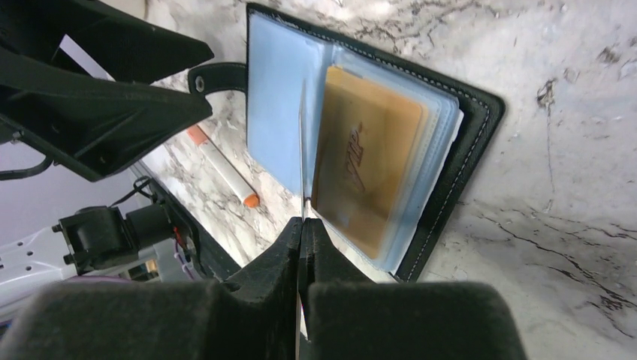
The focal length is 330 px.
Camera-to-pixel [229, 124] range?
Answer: 27.8 centimetres.
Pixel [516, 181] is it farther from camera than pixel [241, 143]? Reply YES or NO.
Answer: NO.
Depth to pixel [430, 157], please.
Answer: 12.6 centimetres.
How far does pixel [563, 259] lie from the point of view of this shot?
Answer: 11.3 centimetres.
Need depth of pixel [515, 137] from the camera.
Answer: 11.2 centimetres.
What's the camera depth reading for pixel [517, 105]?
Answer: 10.8 centimetres.
